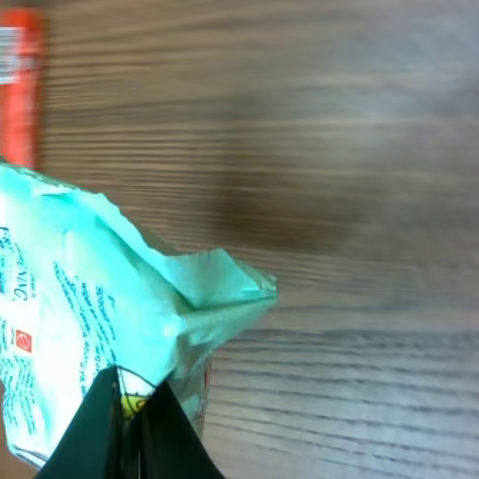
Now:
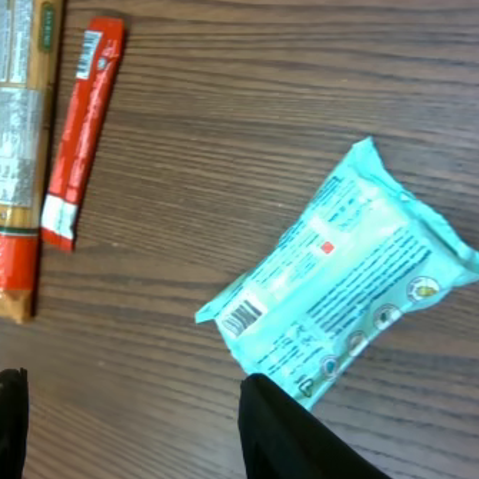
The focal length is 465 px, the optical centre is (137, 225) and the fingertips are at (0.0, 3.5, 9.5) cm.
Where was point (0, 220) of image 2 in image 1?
out of view
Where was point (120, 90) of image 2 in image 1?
[51, 88]
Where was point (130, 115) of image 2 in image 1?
[67, 114]
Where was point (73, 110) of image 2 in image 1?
[5, 121]
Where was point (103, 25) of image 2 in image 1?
[17, 17]
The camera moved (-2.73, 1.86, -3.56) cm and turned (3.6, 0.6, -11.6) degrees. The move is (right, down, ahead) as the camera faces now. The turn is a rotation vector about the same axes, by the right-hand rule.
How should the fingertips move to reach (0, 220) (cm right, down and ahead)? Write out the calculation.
Match in image 1: out of view, so can't triangulate
Estimated depth ≈ 32.5 cm
Right of the camera = (x - centre x) × depth / focal length = (0 - 137) × 32.5 / 465 = -9.6 cm
Down from the camera = (y - centre y) × depth / focal length = (220 - 225) × 32.5 / 465 = -0.3 cm
Offset = (right, down, depth) - fingertips = (-9.6, -0.3, 32.5) - (0.0, 3.5, 9.5) = (-9.6, -3.8, 23.0) cm
If I closed now, would that point be between the fingertips? no
